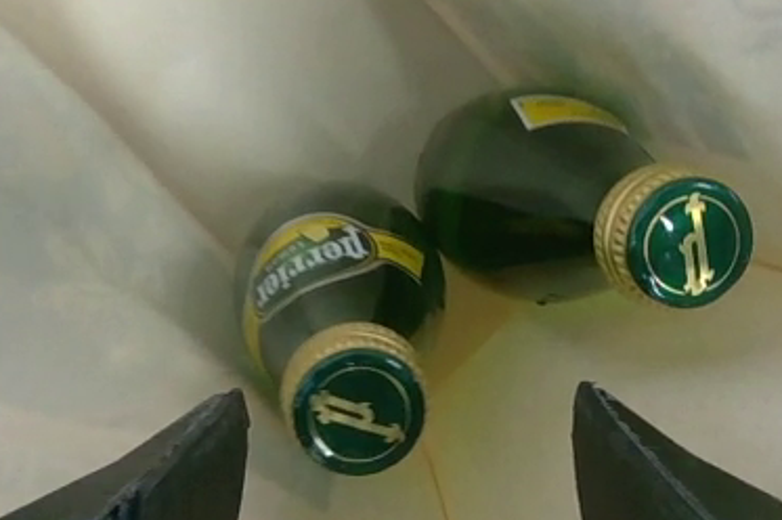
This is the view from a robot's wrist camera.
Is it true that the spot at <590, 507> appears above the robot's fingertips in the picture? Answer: No.
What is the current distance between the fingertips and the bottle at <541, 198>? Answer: Around 7.6 cm, I'd say.
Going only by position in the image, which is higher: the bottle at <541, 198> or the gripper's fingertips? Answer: In the image, the bottle at <541, 198> appears higher than the gripper's fingertips.
